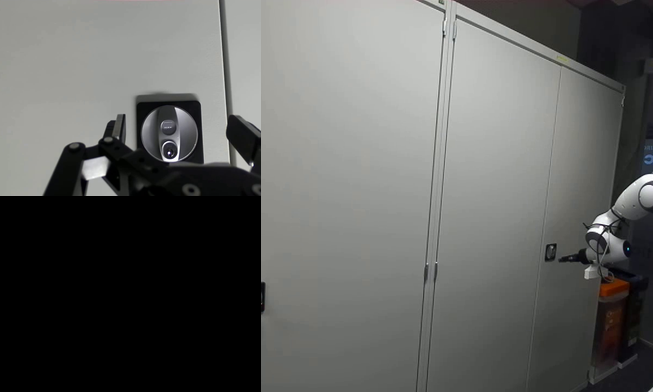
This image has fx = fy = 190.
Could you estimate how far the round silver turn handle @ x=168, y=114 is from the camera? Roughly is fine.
The depth is 9 in.
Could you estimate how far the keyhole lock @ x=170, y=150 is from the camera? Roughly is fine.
The depth is 9 in.
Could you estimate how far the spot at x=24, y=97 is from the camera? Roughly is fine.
The depth is 11 in.
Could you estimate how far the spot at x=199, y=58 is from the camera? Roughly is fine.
The depth is 10 in.
